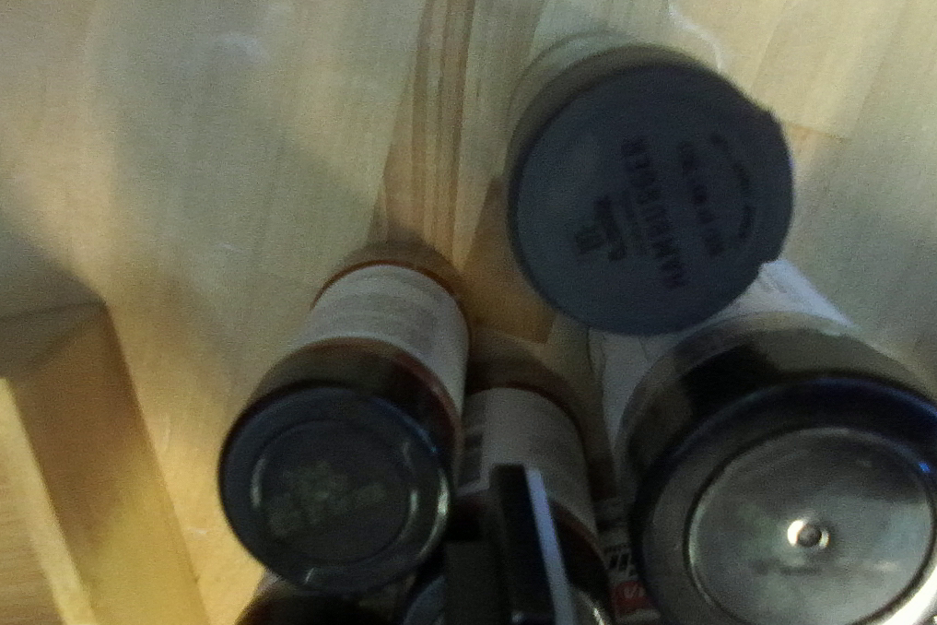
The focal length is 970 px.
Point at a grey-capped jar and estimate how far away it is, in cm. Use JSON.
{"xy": [653, 197], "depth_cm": 14.6}
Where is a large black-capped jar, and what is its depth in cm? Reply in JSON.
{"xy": [809, 520], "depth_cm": 14.8}
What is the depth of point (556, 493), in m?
0.207
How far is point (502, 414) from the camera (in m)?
0.238
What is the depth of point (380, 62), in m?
0.248
